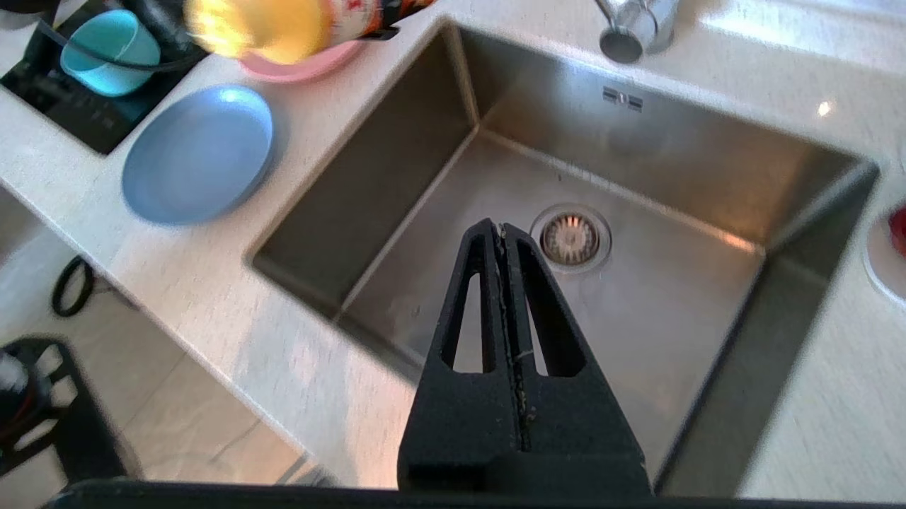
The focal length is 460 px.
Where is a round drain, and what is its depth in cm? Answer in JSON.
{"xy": [570, 232], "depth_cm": 68.3}
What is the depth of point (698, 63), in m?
0.486
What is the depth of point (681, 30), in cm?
50.6
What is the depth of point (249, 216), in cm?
54.1
